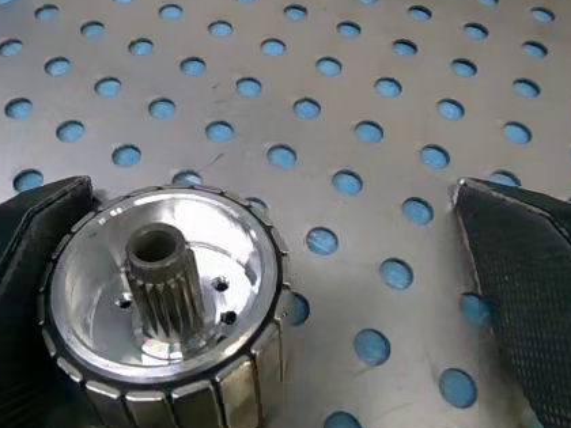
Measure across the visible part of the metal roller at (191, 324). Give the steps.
Real size: about 3.3 cm
Edges: (42, 324), (283, 324)
Size in pixels = 283 - 42 = 241 px
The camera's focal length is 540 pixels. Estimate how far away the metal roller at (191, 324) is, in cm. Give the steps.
Distance from the camera = focal length * real size / size in pixels = 540 * 3.3 / 241 = 7.4 cm
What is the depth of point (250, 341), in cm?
7.0
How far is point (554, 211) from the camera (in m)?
0.077
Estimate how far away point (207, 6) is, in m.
0.145
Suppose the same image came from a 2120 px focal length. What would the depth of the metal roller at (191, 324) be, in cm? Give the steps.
Distance from the camera = focal length * real size / size in pixels = 2120 * 3.3 / 241 = 29.0 cm
